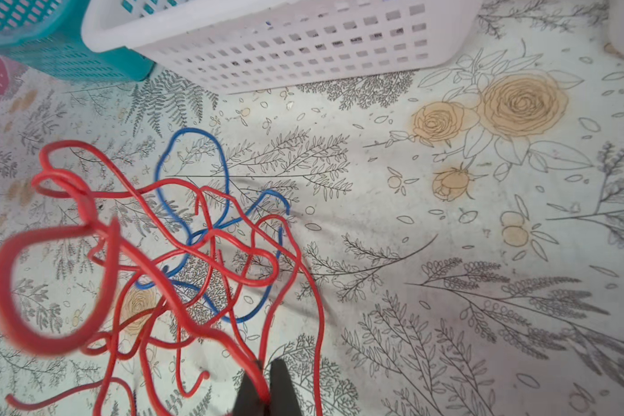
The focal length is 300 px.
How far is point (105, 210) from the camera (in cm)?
30.2
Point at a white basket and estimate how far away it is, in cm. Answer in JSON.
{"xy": [340, 11], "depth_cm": 14.4}
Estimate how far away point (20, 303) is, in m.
0.315
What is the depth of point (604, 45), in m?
0.161
